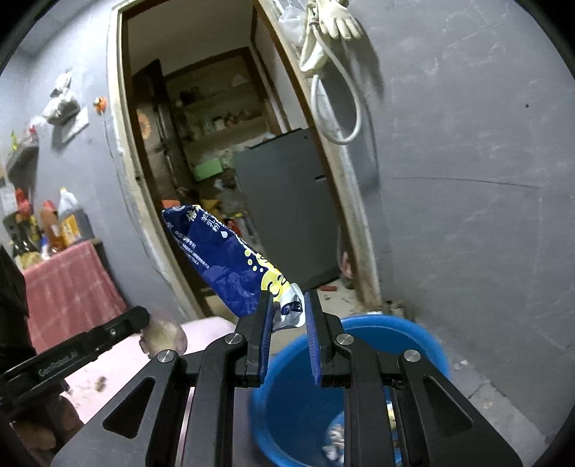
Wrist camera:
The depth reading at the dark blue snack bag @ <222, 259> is 16 cm.
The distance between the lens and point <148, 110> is 124 cm.
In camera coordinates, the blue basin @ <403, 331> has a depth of 28 cm.
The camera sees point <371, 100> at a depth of 56 cm.
